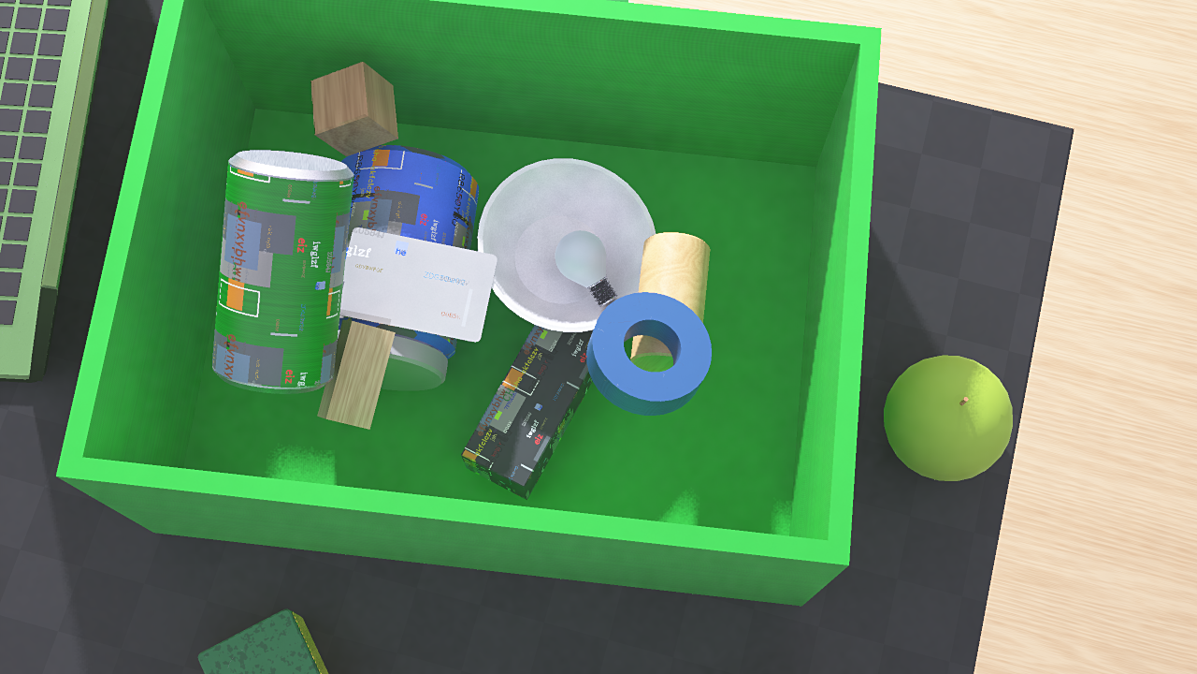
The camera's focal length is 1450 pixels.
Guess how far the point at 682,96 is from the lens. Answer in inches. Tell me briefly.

Roughly 35.0 inches.

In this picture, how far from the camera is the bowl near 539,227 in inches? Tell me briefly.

Around 35.2 inches.

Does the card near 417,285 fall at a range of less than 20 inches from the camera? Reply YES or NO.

NO

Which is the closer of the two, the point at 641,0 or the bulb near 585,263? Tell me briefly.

I'd say the bulb near 585,263.

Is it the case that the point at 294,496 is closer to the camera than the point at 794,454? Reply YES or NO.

YES

